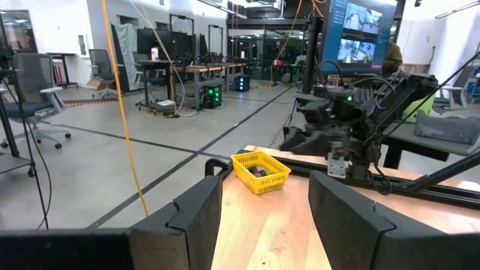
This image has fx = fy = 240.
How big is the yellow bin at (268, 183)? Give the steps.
True size ~ 17.0 cm
Edge pixels: (233, 155), (281, 187)
Size in the image = sqrt((281 - 233)**2 + (187 - 155)**2) = 58 px
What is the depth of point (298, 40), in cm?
611.9
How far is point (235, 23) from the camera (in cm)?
622.8
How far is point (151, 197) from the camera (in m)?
2.073
